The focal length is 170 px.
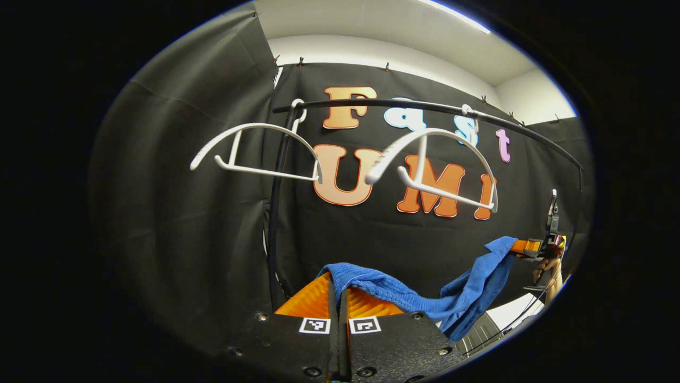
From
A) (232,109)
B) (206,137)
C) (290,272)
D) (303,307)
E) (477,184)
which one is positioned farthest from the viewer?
(290,272)

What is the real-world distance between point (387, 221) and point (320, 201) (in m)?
0.37

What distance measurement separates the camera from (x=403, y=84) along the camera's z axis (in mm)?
772

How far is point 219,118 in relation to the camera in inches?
17.24

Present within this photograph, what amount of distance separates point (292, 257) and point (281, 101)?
110.6cm

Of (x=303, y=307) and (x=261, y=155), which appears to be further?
(x=261, y=155)

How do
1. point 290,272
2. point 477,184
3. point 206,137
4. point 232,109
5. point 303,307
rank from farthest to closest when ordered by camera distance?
point 290,272
point 477,184
point 232,109
point 206,137
point 303,307

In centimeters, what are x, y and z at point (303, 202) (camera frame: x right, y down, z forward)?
(-19.8, 6.0, 90.2)

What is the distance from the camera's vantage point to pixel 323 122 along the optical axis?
810 millimetres

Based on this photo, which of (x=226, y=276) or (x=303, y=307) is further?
(x=226, y=276)

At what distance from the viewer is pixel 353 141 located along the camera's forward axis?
2.663ft

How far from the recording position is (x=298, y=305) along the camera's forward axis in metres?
0.08

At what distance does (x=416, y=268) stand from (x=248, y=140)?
123.1 centimetres

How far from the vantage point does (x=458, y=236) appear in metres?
0.82

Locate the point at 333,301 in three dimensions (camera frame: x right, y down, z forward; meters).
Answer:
(-0.004, 0.078, 0.088)

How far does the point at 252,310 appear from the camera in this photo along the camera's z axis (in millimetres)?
711

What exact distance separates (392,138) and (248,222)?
35.34 inches

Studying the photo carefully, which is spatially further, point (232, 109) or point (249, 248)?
point (249, 248)

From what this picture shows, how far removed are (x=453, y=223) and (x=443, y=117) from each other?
0.71 meters

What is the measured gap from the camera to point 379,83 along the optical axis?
0.78 m

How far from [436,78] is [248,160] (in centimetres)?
134.1

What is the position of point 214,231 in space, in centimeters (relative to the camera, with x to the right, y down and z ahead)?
(-48.5, 16.7, 51.5)

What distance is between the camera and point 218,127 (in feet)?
1.49
